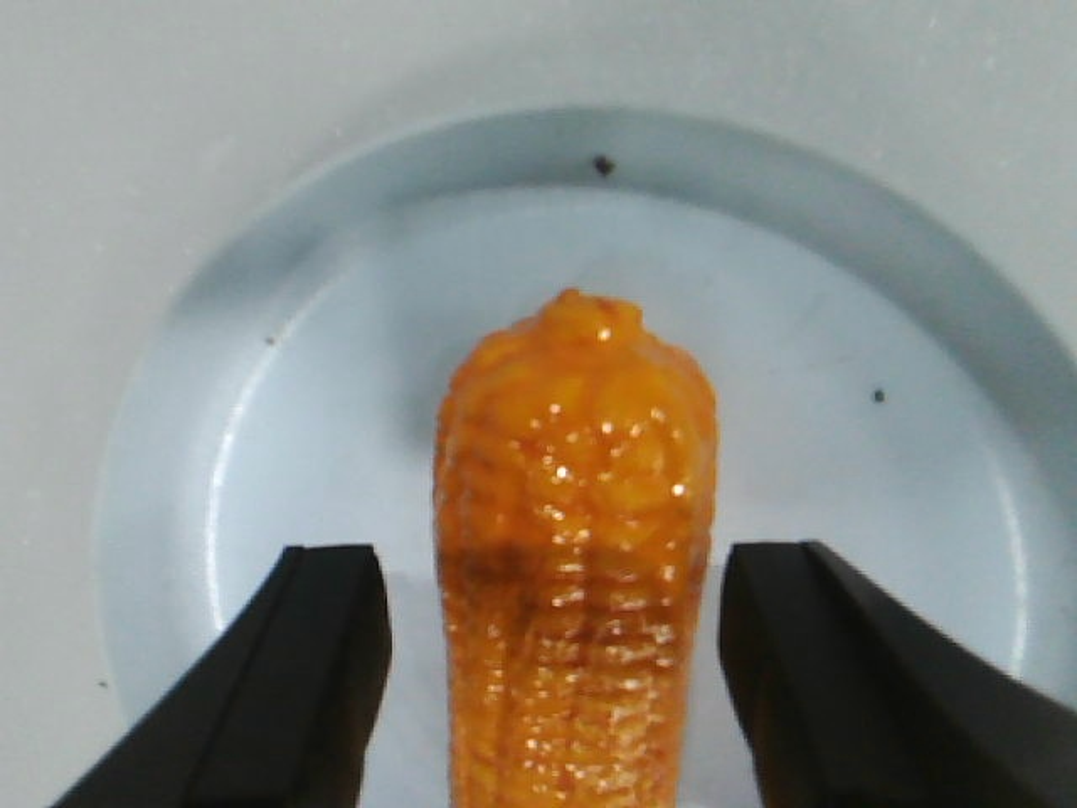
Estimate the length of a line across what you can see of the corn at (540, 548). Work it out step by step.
Real size ≈ 3.9 cm
Edge pixels: (438, 548), (707, 548)
Apparent size = 707 - 438 = 269 px
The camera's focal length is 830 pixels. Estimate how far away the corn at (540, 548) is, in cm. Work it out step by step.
Depth = focal length · real size / apparent size = 830 · 3.9 / 269 = 12.0 cm
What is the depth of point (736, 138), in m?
0.124
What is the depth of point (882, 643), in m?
0.084
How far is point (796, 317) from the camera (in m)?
0.140
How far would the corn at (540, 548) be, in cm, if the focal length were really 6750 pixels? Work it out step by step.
Depth = focal length · real size / apparent size = 6750 · 3.9 / 269 = 97.9 cm
